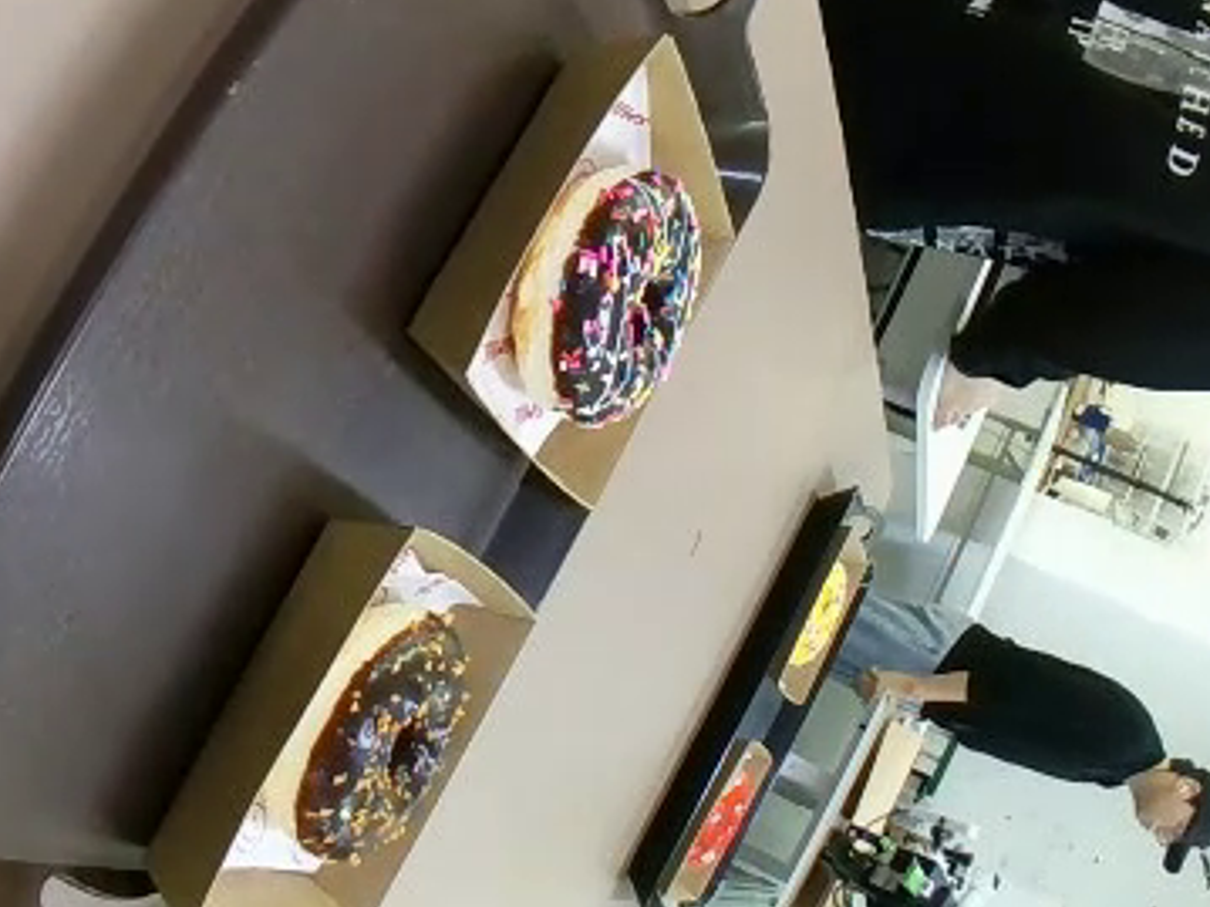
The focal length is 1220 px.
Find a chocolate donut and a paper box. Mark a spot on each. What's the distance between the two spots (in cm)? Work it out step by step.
Chocolate donut: at (372, 770), depth ≈ 40.2 cm
Paper box: at (281, 891), depth ≈ 41.7 cm
Gap in the image plane ≈ 6.1 cm
Depth gap = 41.7 - 40.2 = 1.5 cm
Distance = sqrt(gap in the image plane^2 + depth gap^2) = sqrt(6.1^2 + 1.5^2) = 6.3 cm
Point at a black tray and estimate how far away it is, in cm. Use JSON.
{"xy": [227, 392], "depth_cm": 31.2}
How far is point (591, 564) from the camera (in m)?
0.600
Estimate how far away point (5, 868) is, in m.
0.301
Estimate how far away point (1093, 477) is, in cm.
501.5
